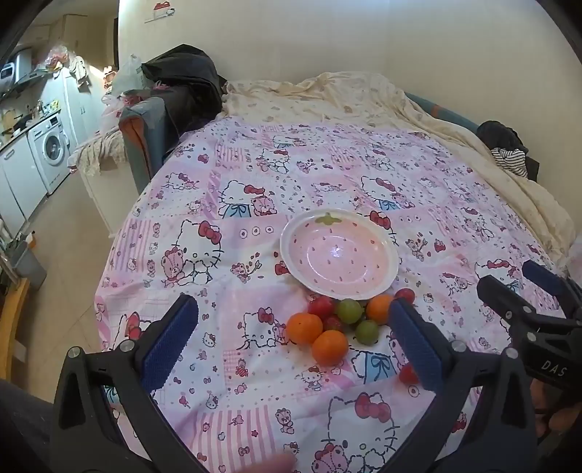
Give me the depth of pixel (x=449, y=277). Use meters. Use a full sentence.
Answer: The z-distance from the camera to pixel (x=449, y=277) is 0.326m.
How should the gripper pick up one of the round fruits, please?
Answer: Please close the jaws gently around its sides so that it isn't squashed or sent rolling.
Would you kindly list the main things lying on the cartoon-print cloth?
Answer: A pink plate and orange, green and red fruits
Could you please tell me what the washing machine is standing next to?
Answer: White cabinets
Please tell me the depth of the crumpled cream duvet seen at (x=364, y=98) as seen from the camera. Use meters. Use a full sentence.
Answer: From where the picture was taken, the crumpled cream duvet seen at (x=364, y=98) is about 1.248m away.
